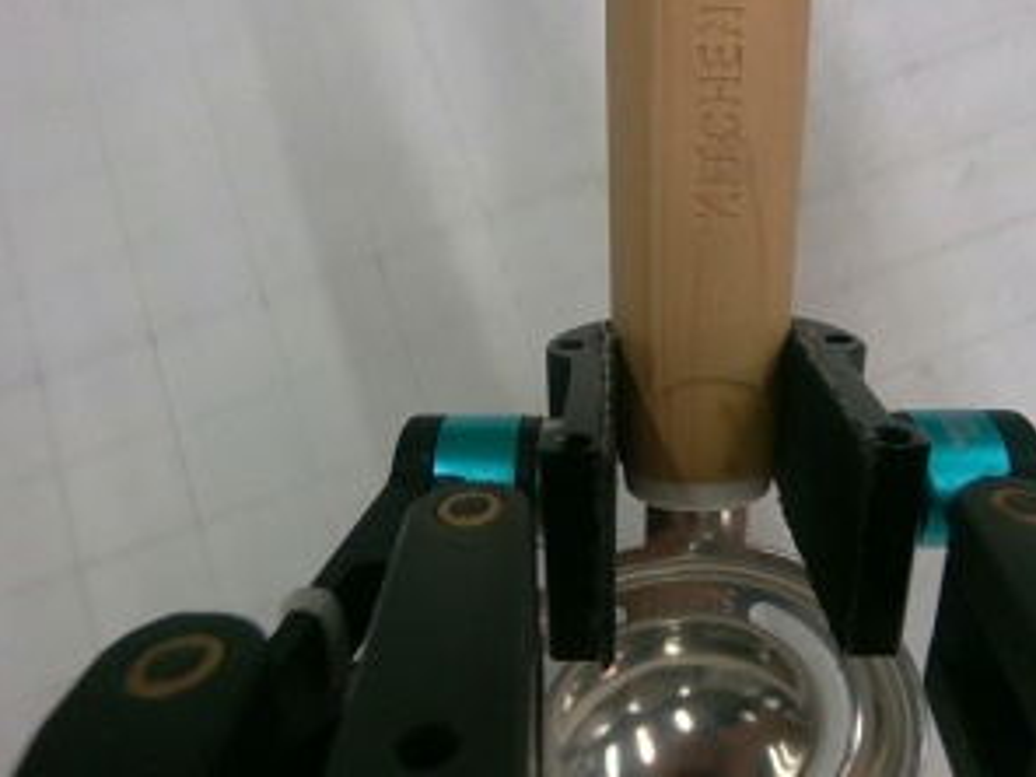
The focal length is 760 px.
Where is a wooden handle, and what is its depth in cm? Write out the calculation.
Pixel: (708, 183)
Edge pixels: (610, 223), (796, 223)
Size in pixels = 796 − 610 = 186 px
Actual size ≈ 2.3 cm
Distance = focal length × actual size ÷ size in pixels = 760 × 2.3 ÷ 186 = 9.4 cm
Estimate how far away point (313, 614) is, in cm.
6.1
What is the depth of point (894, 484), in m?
0.072
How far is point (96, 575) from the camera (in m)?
0.144
